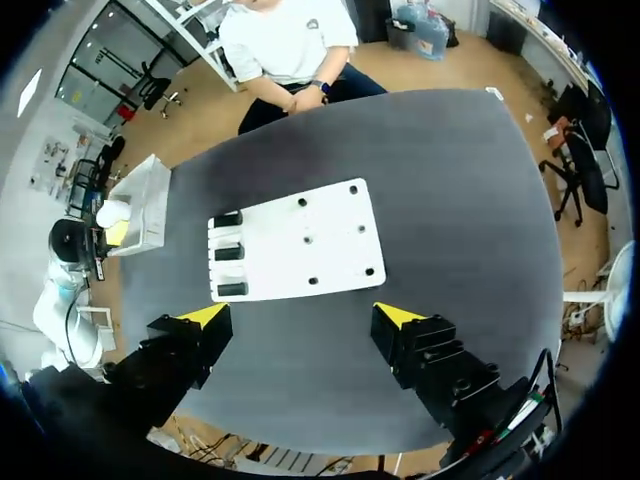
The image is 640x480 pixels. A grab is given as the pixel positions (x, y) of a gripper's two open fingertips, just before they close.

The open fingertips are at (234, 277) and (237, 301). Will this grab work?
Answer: Yes

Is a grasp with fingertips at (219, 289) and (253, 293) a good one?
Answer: Yes

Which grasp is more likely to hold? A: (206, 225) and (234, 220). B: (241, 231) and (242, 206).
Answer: B

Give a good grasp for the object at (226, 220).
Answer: [[231, 211], [232, 233]]

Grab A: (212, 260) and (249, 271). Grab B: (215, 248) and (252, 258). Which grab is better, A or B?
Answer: B

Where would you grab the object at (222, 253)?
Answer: [[232, 243], [234, 267]]

